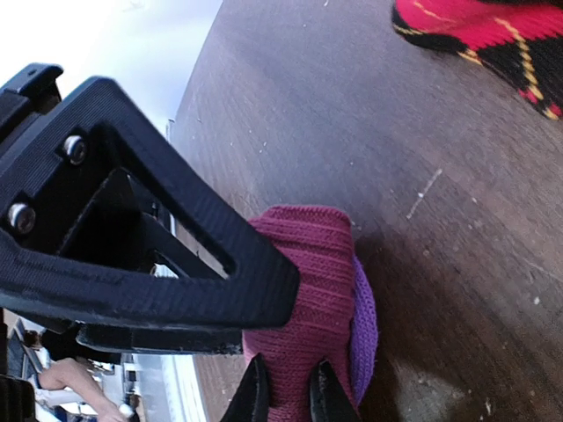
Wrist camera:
how far is it the black argyle sock at column 479, row 31 to pixel column 499, row 345
Measure in centimeters. Just the number. -> 8
Please report the distance between the lens and the black argyle sock at column 479, row 31. Measure in centimeters. Just the number. -> 6
Which of pixel column 165, row 107 and the pink sock at column 321, row 290 is at the greater distance from the camera? -> pixel column 165, row 107
Camera-to-pixel column 223, row 41 range? Measure in centimeters. Just the number. -> 33
From where the camera is, is pixel column 499, row 345 the more distant one compared to pixel column 276, row 60? -> No
I'd like the distance from the camera to pixel column 207, row 114. Measure in centimeters. Just the number. -> 31
Camera-to-pixel column 391, row 370 range? Measure in centimeters. Just the number. -> 8
